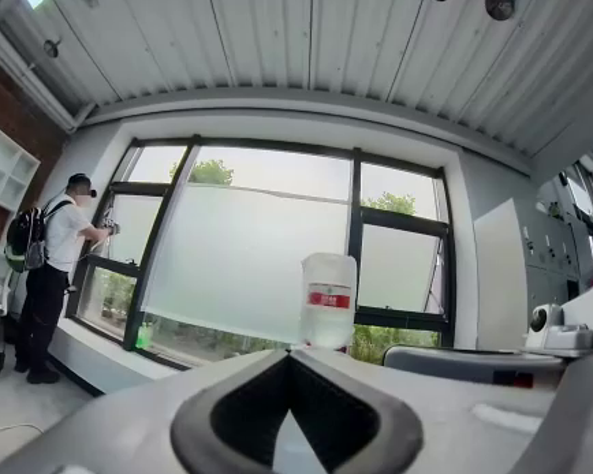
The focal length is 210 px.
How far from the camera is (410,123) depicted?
61.28 inches

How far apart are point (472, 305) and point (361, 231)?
3.244ft

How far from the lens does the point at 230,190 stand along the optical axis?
5.820 ft

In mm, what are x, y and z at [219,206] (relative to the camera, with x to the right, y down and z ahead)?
(-669, -267, 1723)

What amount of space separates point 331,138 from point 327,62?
648 millimetres

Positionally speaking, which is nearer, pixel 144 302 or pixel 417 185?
pixel 144 302

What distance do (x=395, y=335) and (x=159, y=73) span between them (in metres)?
3.115

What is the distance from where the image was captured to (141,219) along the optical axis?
1.719 m

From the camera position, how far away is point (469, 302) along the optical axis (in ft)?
4.003

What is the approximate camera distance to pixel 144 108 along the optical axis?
5.397 ft

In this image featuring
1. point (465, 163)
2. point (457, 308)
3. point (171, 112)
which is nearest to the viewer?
point (457, 308)

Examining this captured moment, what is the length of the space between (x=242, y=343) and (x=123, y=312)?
1161mm

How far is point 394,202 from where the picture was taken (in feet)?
5.862

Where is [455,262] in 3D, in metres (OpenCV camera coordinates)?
(1.308, 0.198, 1.465)

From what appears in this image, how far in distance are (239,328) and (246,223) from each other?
2.739ft

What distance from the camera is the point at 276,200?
68.59 inches

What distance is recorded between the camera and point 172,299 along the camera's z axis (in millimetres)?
1463

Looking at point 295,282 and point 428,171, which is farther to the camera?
point 428,171

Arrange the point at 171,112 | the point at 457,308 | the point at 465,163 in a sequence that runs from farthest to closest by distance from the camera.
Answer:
the point at 171,112 > the point at 465,163 > the point at 457,308

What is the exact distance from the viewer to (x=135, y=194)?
1760mm

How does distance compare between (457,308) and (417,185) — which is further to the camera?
(417,185)

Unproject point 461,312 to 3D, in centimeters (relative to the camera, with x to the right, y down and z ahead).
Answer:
(125.1, 55.0, 127.9)

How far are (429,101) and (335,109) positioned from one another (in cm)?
86.2
